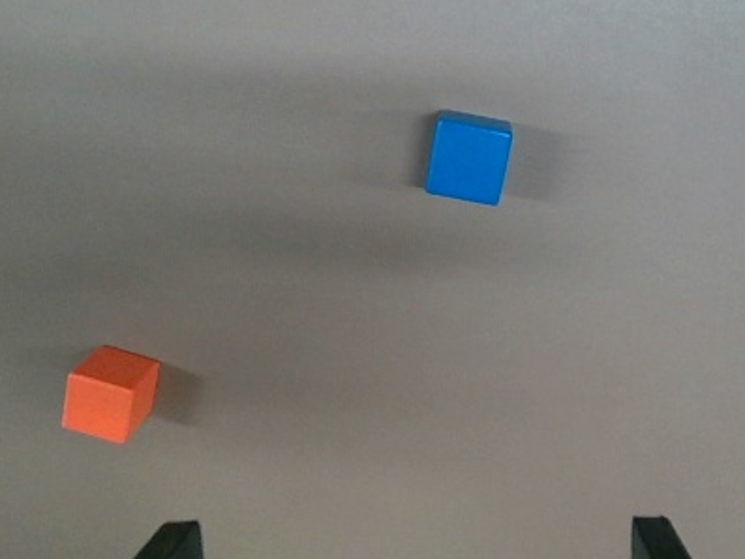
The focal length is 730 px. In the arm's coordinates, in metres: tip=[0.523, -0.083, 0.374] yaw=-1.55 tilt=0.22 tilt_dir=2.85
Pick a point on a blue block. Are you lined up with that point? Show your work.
Blue block: pixel (470, 158)
Where the gripper would land: (479, 192)
Error right in the image ~ -0.007 m
Error up in the image ~ 0.022 m
Image right, in the arm's axes = (cos(yaw), sin(yaw)) = (cos(-1.55), sin(-1.55)) = (0.021, -1.000)
Image up, in the arm's axes = (-sin(yaw), cos(yaw)) = (1.000, 0.021)
Move = error right * image right + error up * image up = -0.007 * (0.021, -1.000) + 0.022 * (1.000, 0.021) = (0.022, 0.007) m
Goal = tip + move = (0.523, -0.083) + (0.022, 0.007) = (0.545, -0.076) m
Length of the move = sqrt(0.022**2 + 0.007**2) = 0.023 m
Lined up (within 0.02 m)? 0.023 >= 0.02, so no
